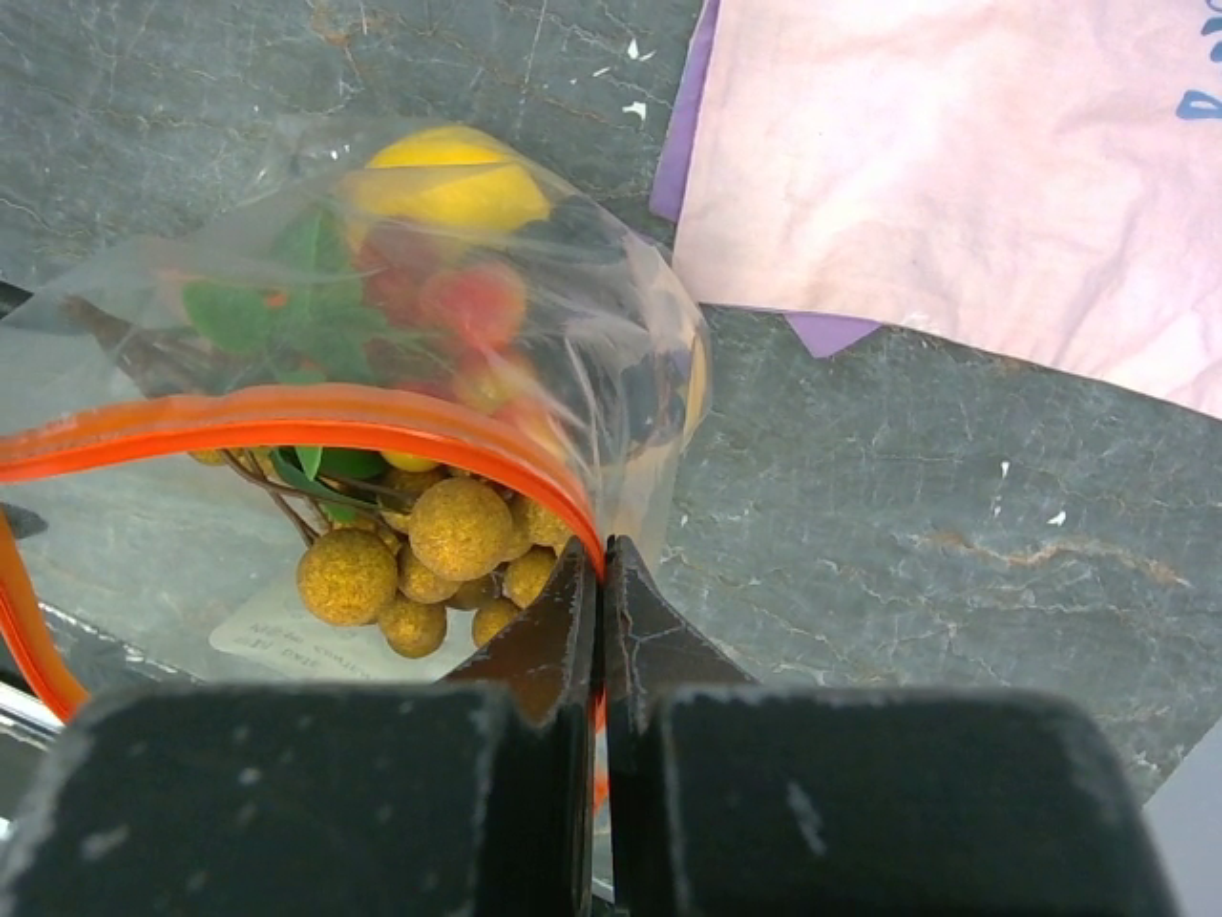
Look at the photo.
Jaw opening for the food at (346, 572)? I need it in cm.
2.6cm
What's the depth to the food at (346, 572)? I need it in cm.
20.3cm
